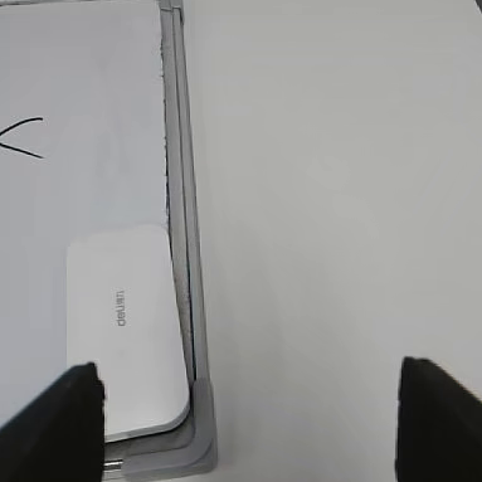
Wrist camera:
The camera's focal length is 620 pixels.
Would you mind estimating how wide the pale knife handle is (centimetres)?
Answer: I'd need a view that shows the pale knife handle, and this one doesn't.
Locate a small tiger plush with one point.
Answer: I don't see any small tiger plush in this image.
With the gripper opened to 20 centimeters, will the eraser fit between the fingers?
Answer: Yes.
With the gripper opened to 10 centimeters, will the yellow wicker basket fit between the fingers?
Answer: This image doesn't seem to have a yellow wicker basket in it.
